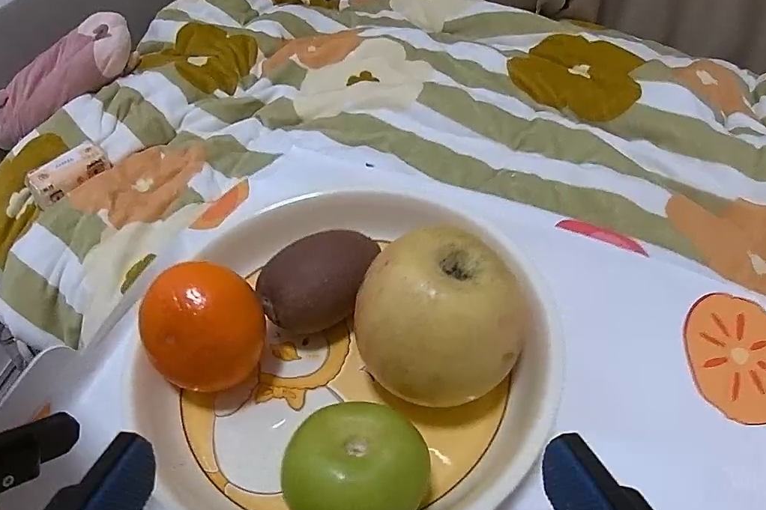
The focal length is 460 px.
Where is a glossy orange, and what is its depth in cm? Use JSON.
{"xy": [202, 326], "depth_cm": 18.6}
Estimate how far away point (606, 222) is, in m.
0.479
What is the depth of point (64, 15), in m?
0.818
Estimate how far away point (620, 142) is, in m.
0.567
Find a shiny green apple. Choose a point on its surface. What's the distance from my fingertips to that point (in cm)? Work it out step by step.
Where the fingertips would meet: at (347, 433), depth ≈ 12.9 cm
Shiny green apple: at (356, 473), depth ≈ 13.9 cm
Forward = object depth - fingertip depth = 13.9 - 12.9 = 1.0 cm
Right of the fingertips ≈ 0.3 cm
Down from the fingertips ≈ 1.6 cm
Straight-line distance = √(forward² + right² + down²) = √(1.0² + 0.3² + 1.6²) = 1.9 cm
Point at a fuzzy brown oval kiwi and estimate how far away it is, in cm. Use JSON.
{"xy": [322, 281], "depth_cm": 20.9}
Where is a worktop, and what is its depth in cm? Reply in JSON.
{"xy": [629, 335], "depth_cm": 20.2}
